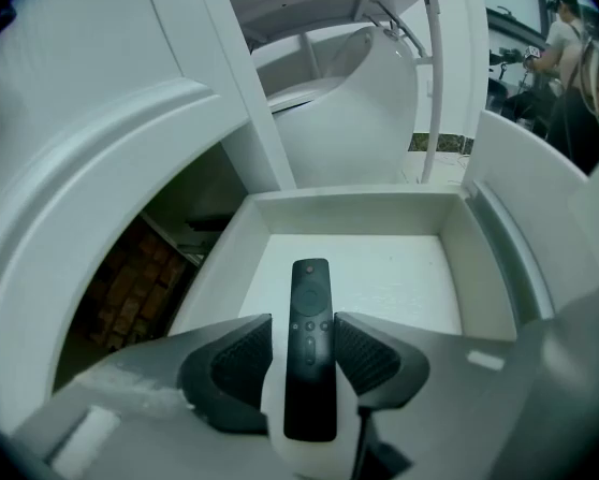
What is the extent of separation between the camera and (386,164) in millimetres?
465

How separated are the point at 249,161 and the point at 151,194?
0.11 metres

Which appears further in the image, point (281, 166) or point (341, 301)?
point (281, 166)

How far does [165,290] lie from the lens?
405mm

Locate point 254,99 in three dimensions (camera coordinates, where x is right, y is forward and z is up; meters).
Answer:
(-0.042, 0.119, 0.133)

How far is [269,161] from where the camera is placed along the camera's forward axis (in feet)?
0.50

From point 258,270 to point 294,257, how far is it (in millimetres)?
45

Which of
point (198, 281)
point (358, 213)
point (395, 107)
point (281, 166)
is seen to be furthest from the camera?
point (395, 107)

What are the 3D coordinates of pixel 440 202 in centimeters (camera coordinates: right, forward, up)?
(12.2, 11.3, 3.0)

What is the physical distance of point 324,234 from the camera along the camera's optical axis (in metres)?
0.18

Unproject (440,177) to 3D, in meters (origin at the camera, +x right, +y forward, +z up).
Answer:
(0.624, 0.554, 0.263)

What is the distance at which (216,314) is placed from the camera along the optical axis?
126 mm

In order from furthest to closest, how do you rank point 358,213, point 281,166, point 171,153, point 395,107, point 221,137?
point 395,107 > point 281,166 > point 358,213 > point 221,137 > point 171,153

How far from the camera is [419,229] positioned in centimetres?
14.0

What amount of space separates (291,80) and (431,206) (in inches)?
19.99

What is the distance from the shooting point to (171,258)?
41.9cm

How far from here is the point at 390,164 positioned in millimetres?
469

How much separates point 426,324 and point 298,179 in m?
0.47

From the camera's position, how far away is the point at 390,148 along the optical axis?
420 mm

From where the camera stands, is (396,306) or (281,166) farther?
(281,166)

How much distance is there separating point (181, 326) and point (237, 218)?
0.11 metres

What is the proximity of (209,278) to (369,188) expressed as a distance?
15.5 centimetres

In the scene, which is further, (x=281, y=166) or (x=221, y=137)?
(x=281, y=166)
